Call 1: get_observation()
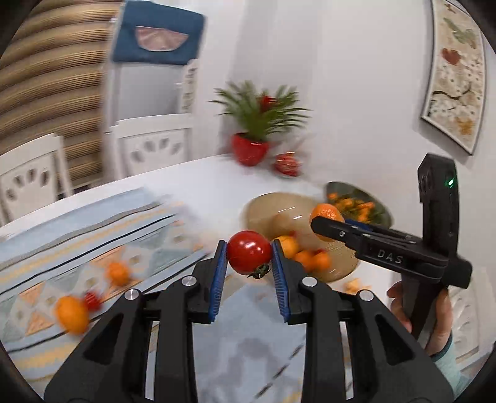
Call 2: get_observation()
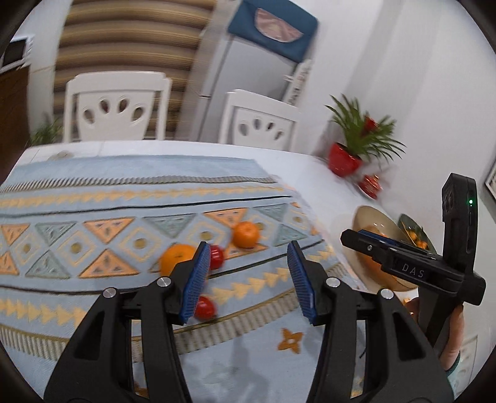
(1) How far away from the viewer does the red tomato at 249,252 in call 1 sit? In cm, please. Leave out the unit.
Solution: 11.6
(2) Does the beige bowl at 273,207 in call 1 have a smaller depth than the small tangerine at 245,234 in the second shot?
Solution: nope
